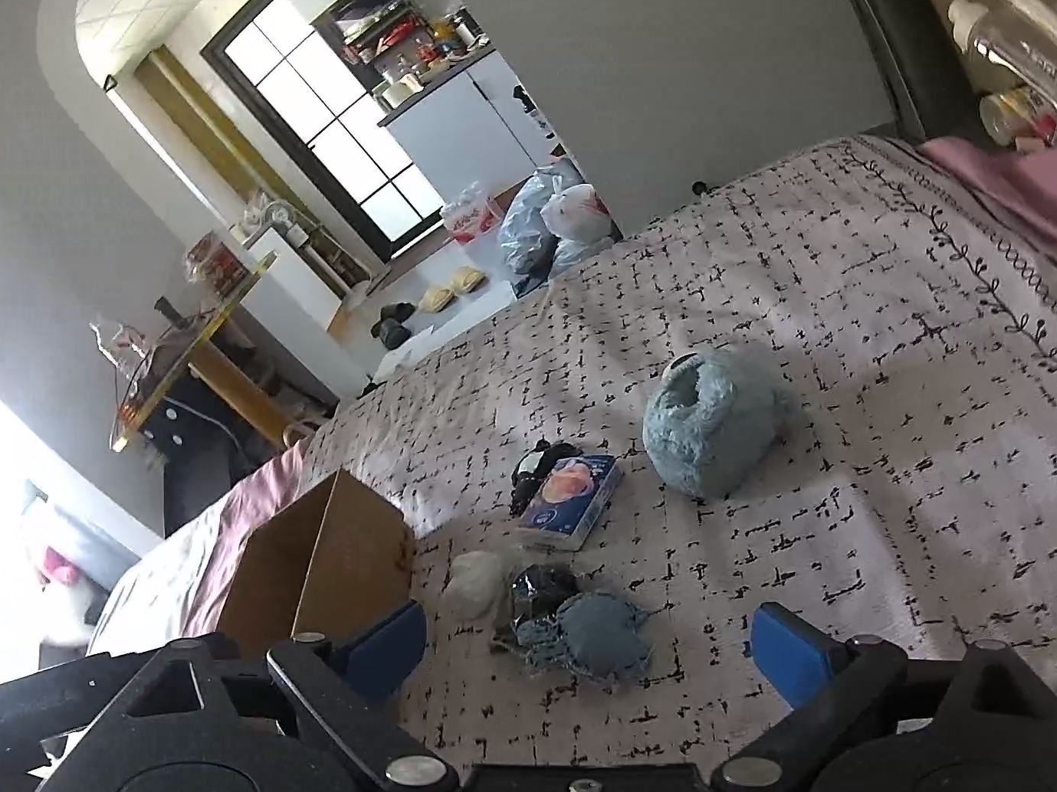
Toward the fluffy grey-blue plush toy at 716,411, how far does the cardboard box at 329,567 need to go in each camera direction: left/right, up/down, forward/back? Give it in millimeters. Positive means right and up and forward.
[+253, +101, -70]
Based on the photo, is the fluffy grey-blue plush toy narrow enough to grip with fingers that open to 200 mm?
yep
